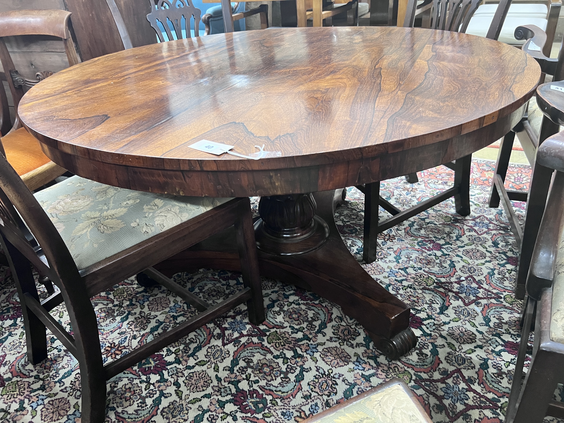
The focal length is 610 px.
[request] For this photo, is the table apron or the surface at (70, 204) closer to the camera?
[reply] The table apron
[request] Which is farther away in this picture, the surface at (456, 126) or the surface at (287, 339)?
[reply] The surface at (287, 339)
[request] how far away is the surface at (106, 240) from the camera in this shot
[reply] 1.50 m
